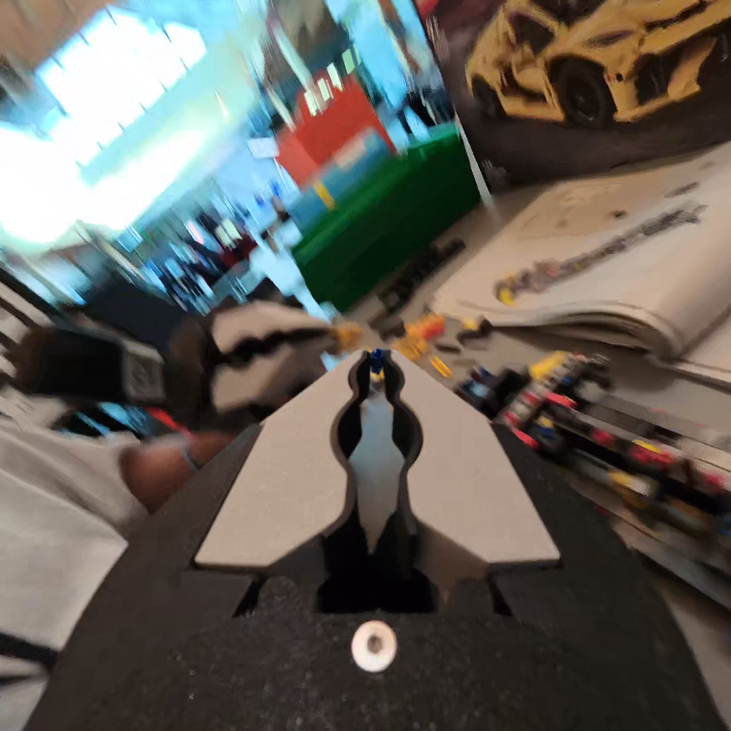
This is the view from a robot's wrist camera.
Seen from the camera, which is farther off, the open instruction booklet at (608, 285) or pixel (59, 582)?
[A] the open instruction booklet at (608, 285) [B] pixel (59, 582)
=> [B] pixel (59, 582)
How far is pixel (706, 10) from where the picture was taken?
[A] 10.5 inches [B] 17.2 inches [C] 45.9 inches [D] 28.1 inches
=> [A] 10.5 inches
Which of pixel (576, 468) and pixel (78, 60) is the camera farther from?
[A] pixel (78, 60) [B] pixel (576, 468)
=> [A] pixel (78, 60)
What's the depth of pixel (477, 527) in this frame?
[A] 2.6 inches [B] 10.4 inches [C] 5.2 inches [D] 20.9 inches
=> [A] 2.6 inches
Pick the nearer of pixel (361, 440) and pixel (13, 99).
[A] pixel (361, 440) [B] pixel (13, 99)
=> [A] pixel (361, 440)
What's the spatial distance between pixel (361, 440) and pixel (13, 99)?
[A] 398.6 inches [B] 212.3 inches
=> [B] 212.3 inches
